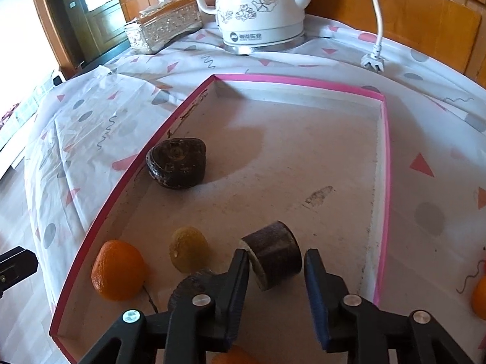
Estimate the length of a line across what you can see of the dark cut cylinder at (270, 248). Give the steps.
True size ~ 3.0 cm
Edge pixels: (261, 229), (285, 279)
Apparent size = sqrt((285 - 261)**2 + (279 - 229)**2) = 55 px
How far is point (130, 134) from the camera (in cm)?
24.0
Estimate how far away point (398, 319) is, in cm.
6.3
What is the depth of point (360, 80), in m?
0.221
